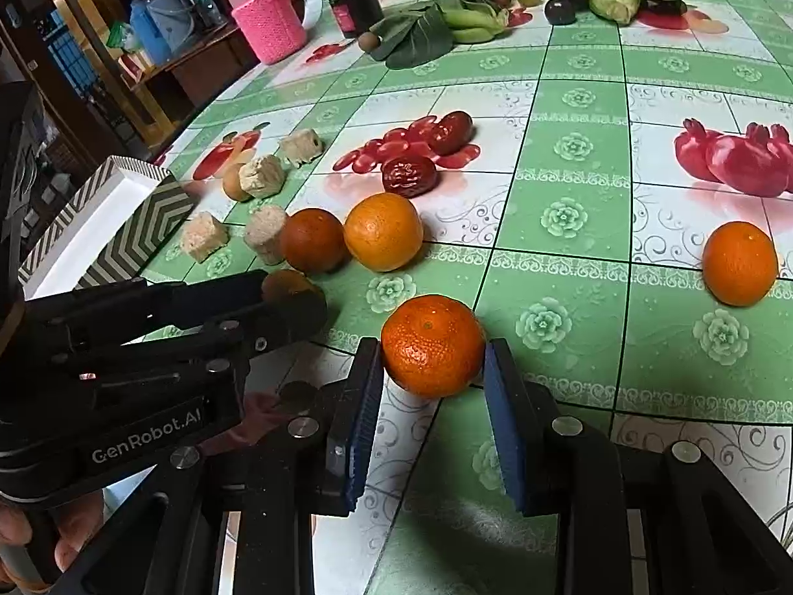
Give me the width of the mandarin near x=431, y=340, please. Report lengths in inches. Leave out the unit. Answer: 1.2
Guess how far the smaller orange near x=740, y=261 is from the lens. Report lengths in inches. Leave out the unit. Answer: 4.2
